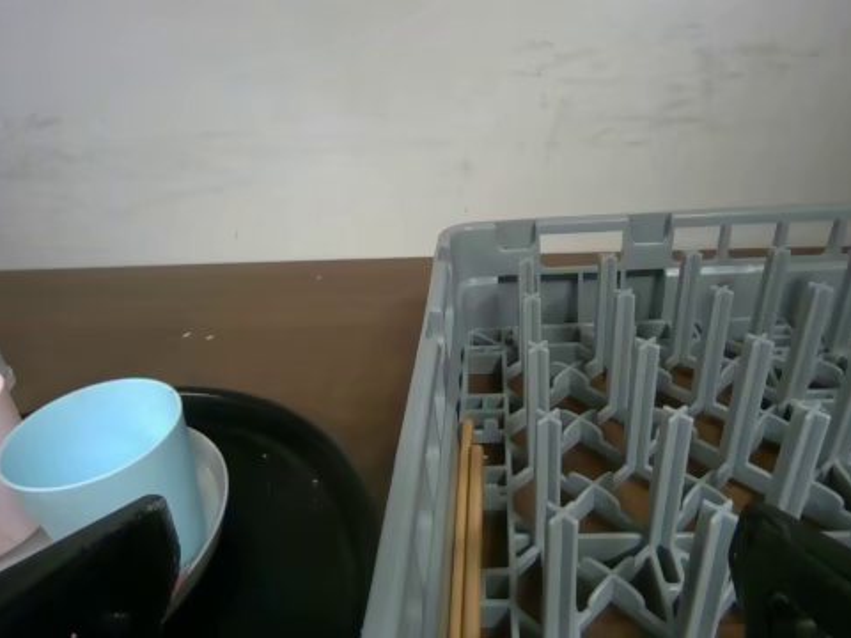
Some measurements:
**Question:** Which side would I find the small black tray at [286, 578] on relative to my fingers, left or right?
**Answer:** left

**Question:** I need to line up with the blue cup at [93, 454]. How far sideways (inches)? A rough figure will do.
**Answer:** left by 7 inches

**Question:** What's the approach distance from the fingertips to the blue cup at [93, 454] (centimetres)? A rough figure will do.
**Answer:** ~16 centimetres

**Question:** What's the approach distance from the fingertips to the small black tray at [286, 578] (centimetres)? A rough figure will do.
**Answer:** ~13 centimetres

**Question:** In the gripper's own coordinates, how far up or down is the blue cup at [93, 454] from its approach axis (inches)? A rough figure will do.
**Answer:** down by 4 inches

